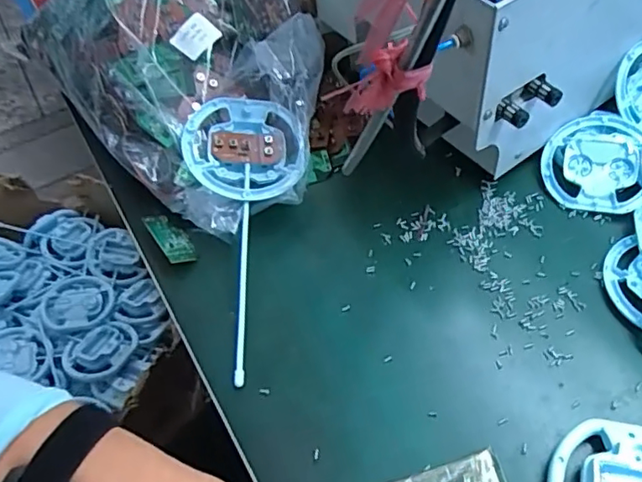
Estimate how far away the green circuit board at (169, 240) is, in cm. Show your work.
Opposite edges: (156, 215), (188, 263)
Actual size ≈ 5.0 cm
Size in the image = √((188 - 156)² + (263 - 215)²) = 58 px
Focal length ≈ 570 px
Distance from the camera = focal length × actual size / size in the image = 570 × 5.0 / 58 = 49.1 cm
